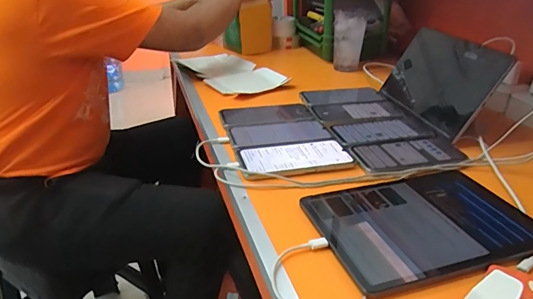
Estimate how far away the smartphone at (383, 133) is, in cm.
68.4
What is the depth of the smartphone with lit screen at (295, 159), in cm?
59.5
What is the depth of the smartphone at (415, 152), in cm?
61.5
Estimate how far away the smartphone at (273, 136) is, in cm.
66.6
